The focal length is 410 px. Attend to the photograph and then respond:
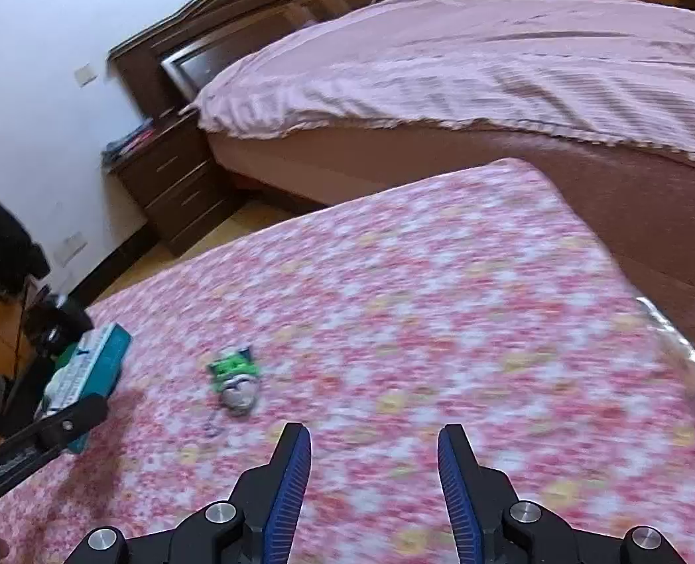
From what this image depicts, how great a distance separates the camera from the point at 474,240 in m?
0.251

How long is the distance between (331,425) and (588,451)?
0.385 ft

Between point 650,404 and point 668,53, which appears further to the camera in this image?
point 668,53

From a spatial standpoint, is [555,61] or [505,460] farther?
[555,61]

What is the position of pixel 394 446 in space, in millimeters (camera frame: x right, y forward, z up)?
(20, 168, -71)

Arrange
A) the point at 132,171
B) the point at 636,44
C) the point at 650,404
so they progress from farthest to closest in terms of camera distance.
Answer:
1. the point at 132,171
2. the point at 636,44
3. the point at 650,404

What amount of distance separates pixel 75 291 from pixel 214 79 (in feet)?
3.952

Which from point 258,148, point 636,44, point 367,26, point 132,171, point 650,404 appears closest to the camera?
point 650,404

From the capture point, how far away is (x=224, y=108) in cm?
142.7

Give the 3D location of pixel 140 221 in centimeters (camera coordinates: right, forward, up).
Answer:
(-104.0, 186.6, 32.4)

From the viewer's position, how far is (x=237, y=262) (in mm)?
333

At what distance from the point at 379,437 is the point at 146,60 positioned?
206.1 centimetres

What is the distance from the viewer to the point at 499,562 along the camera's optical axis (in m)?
0.060

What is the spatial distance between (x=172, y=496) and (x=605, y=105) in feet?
2.280

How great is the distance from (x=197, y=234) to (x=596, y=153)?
160.7 cm

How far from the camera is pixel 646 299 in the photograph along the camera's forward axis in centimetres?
53.0

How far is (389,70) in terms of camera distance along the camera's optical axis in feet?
3.069

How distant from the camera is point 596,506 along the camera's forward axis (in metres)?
0.114

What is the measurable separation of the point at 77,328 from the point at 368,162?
0.747 meters

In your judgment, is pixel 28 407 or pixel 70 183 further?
pixel 70 183

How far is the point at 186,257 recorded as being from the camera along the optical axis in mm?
1674

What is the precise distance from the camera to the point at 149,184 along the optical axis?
5.041 ft

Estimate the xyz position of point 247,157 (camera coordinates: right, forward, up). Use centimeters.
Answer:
(-36.5, 142.4, 45.9)
